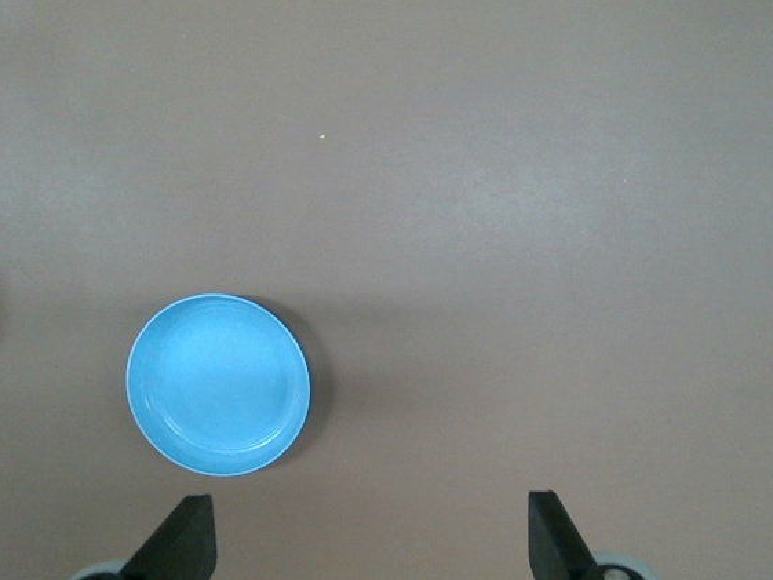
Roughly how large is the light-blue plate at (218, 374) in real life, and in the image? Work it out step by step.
Physical size ≈ 19.3 cm
Opposite edges: (127, 385), (309, 385)
Size in pixels = 309 - 127 = 182 px
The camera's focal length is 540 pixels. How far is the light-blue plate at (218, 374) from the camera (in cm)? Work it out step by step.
Distance from the camera = focal length · physical size / size in pixels = 540 · 19.3 / 182 = 57.3 cm
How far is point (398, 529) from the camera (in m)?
0.595
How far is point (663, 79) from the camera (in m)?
0.527
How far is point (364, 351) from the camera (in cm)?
57.2
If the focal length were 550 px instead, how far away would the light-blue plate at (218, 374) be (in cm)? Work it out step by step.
Distance from the camera = focal length · physical size / size in pixels = 550 · 19.3 / 182 = 58.3 cm
